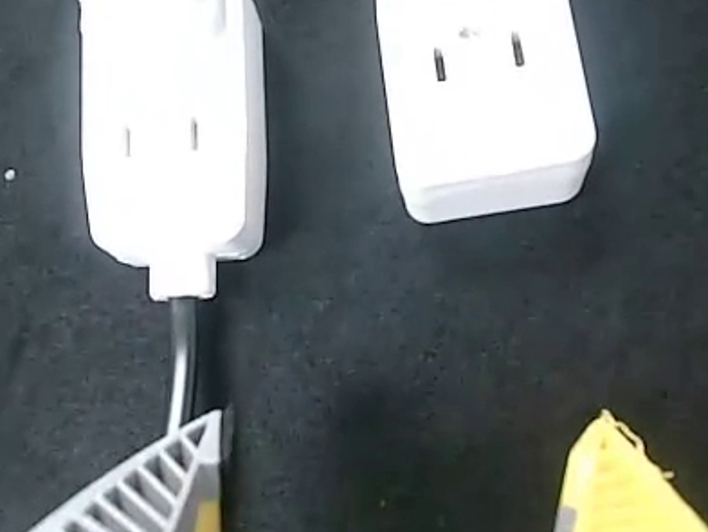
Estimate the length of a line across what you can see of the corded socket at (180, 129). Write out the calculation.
Physical size: about 3.1 cm
Endpoints: (83, 129), (263, 129)
Size in the image = 263 - 83 = 180 px
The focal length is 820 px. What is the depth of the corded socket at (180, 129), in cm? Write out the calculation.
Depth = focal length * physical size / size in the image = 820 * 3.1 / 180 = 14.1 cm
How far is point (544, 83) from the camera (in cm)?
12.5
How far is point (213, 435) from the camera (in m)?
0.121
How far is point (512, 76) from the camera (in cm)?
12.6
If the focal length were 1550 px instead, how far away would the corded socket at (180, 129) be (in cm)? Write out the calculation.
Depth = focal length * physical size / size in the image = 1550 * 3.1 / 180 = 26.7 cm
